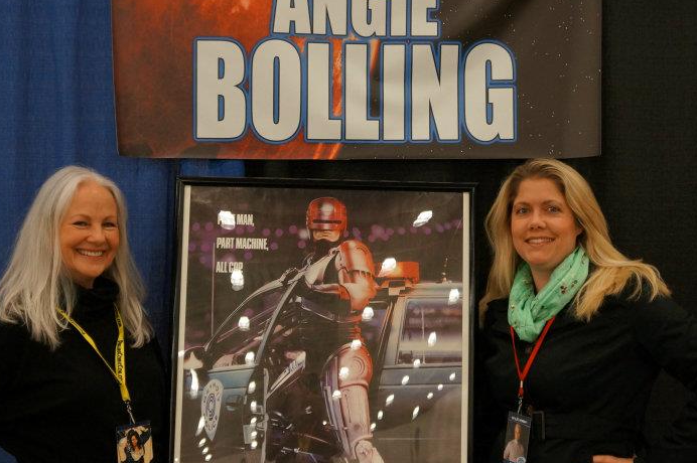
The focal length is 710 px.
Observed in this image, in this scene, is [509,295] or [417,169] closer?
[509,295]

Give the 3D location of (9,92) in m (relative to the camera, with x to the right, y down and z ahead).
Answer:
(-1.06, -0.44, 2.27)

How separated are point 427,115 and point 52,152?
118cm

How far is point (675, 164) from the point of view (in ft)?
7.43

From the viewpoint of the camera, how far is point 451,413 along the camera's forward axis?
1897 millimetres

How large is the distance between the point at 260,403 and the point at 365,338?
0.33 meters

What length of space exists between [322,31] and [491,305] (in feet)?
3.25

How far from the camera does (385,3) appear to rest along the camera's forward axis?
2238 millimetres

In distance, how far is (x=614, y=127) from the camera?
2268 millimetres

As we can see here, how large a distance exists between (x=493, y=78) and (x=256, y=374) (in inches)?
45.6

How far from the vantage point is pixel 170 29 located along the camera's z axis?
2232 mm

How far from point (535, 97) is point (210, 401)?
4.37 ft

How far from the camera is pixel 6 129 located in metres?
2.26

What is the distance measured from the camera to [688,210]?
2256 millimetres

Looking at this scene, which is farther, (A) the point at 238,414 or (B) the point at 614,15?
(B) the point at 614,15

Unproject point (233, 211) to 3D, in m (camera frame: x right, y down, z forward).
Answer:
(-0.32, -0.05, 1.96)

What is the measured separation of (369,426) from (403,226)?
21.6 inches

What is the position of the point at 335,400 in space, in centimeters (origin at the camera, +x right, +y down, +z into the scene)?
(-3, 45, 189)

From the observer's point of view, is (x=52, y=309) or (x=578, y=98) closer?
(x=52, y=309)

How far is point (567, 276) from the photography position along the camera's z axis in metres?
1.68

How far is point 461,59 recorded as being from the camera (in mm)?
2231
